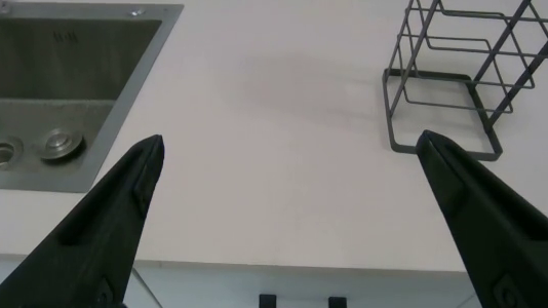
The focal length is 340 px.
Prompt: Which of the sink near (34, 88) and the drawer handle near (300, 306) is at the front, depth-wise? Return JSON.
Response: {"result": "drawer handle"}

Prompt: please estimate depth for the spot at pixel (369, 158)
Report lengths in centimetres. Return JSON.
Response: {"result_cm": 36.4}

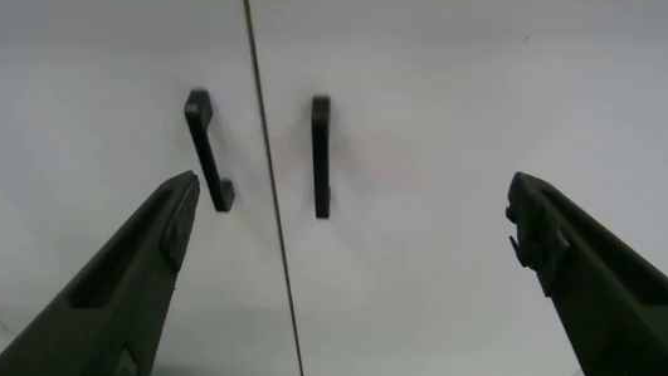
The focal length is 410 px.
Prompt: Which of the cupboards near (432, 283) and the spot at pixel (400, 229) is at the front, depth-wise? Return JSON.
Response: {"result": "spot at pixel (400, 229)"}

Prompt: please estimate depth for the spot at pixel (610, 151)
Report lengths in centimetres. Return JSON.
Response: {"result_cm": 27.4}

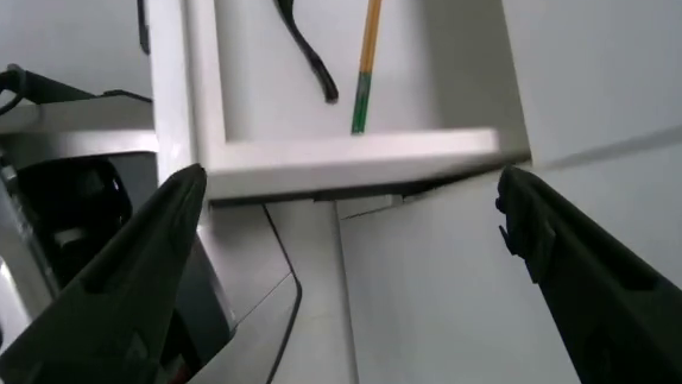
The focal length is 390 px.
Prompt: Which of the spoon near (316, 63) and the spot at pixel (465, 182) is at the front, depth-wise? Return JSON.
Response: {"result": "spot at pixel (465, 182)"}

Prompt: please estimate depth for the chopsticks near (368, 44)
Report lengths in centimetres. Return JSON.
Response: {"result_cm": 40.4}

